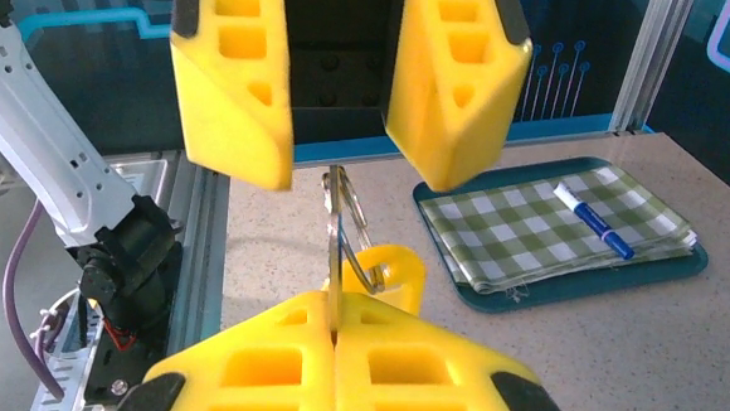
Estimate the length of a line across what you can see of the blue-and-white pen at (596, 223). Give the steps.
True size ≈ 12.4 cm
Opposite edges: (558, 186), (631, 257)
Size in pixels = √((631 - 558)² + (257 - 186)²) = 102 px
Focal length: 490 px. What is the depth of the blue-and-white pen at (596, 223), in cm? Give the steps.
Depth = focal length · true size / size in pixels = 490 · 12.4 / 102 = 59.6 cm
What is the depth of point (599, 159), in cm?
72.0
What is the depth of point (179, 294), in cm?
57.0
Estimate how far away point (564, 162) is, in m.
0.722
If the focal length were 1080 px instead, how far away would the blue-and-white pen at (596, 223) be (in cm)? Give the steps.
Depth = focal length · true size / size in pixels = 1080 · 12.4 / 102 = 131.3 cm
